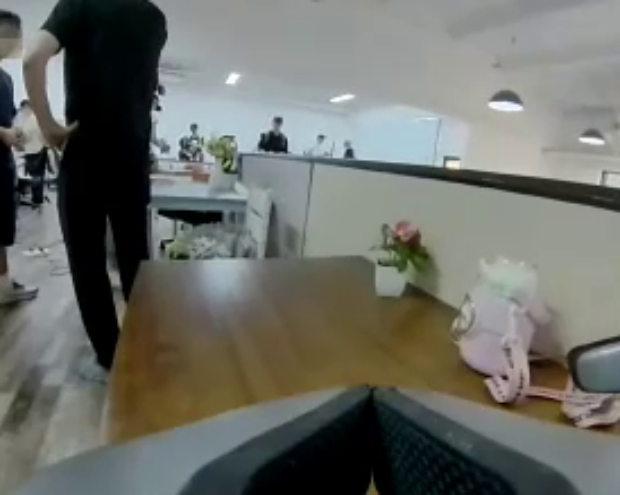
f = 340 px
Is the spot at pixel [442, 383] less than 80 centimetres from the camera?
Yes.
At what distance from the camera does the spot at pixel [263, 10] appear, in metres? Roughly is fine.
4.12 metres.
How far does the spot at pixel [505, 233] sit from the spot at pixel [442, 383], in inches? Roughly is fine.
12 inches.
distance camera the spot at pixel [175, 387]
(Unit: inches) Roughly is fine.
15 inches.
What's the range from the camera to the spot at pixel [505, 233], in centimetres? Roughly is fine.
54 centimetres.
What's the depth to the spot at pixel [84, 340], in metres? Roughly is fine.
1.67 metres.
